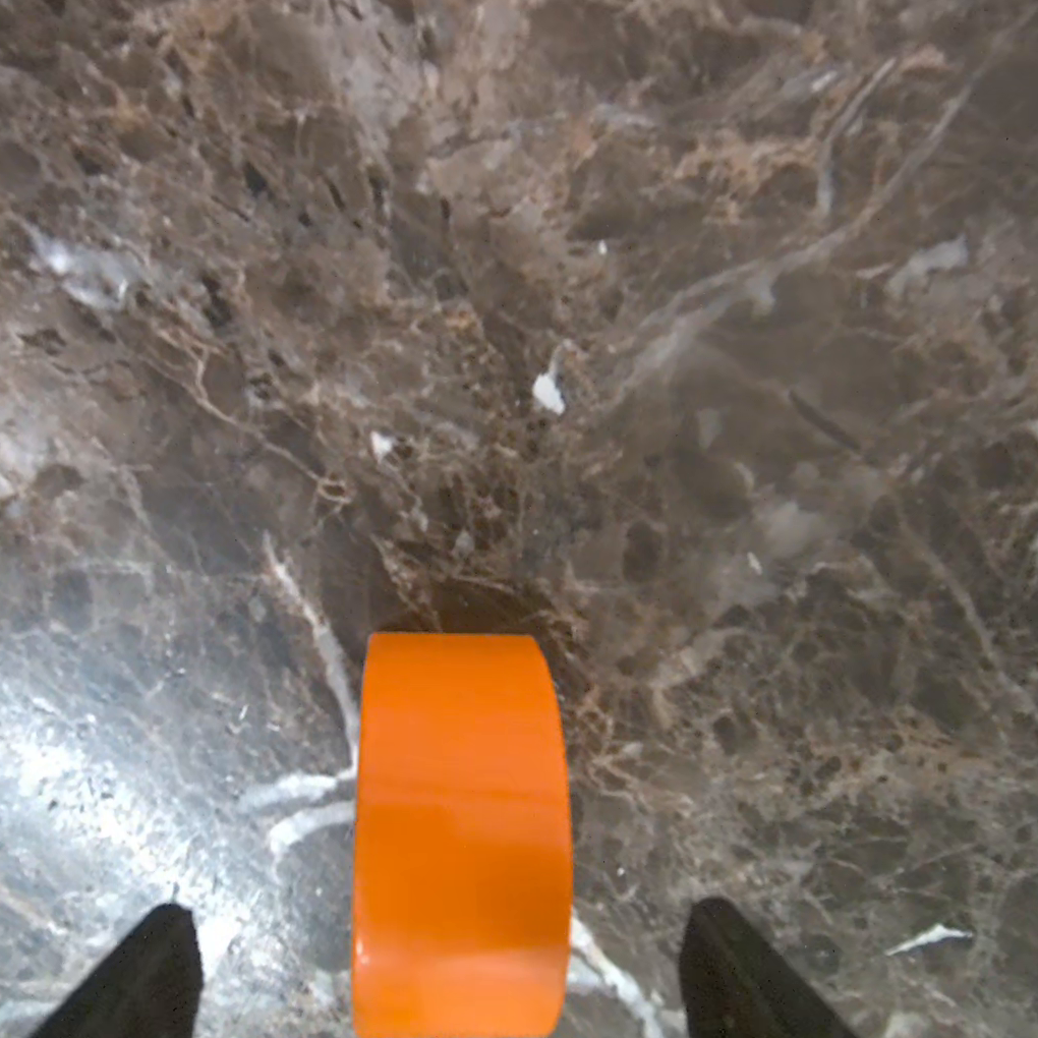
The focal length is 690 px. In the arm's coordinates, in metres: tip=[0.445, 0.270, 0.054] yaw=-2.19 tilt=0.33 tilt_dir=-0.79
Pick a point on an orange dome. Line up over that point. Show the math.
Orange dome: at (460, 840)
Going straight down, the gripper lands at: (444, 939)
Offset right in the image ≈ 0.002 m
Offset up in the image ≈ 0.013 m
Image right, in the arm's axes = (cos(yaw), sin(yaw)) = (cos(-2.19), sin(-2.19)) = (-0.580, -0.814)
Image up, in the arm's axes = (-sin(yaw), cos(yaw)) = (0.814, -0.580)
Move = offset right × image right + offset up × image up = 0.002 × (-0.580, -0.814) + 0.013 × (0.814, -0.580) = (0.009, -0.009) m
Target = tip + move = (0.445, 0.270) + (0.009, -0.009) = (0.454, 0.261) m
Distance to move = √(0.009² + (-0.009)²) = 0.013 m
Lined up to begin with (within 0.02 m)? 0.013 < 0.02, so yes
